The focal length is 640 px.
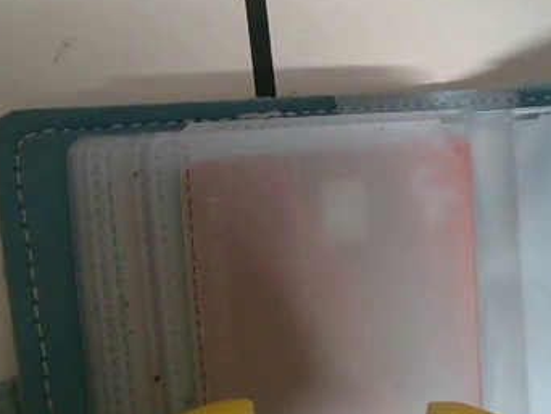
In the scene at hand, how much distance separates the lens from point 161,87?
0.110 meters

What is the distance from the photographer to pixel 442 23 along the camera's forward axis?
129 mm

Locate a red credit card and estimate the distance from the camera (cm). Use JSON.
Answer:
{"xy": [335, 292], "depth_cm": 10.8}

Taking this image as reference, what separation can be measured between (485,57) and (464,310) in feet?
0.179

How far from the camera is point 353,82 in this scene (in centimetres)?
12.2

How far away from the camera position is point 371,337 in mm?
112

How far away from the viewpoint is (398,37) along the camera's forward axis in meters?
0.125

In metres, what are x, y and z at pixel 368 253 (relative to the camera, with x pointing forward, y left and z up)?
(0.110, -0.016, -0.008)

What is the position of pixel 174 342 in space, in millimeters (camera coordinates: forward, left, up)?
(100, 15, -21)

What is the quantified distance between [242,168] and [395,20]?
0.049m

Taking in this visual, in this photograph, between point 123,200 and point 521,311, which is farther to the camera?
point 521,311

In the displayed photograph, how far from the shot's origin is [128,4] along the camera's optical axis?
0.107 meters

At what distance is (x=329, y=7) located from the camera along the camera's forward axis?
119mm

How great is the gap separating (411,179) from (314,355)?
0.115 ft

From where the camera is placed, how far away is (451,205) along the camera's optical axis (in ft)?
0.380

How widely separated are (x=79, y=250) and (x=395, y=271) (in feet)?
0.173

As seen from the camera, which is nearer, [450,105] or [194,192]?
[194,192]
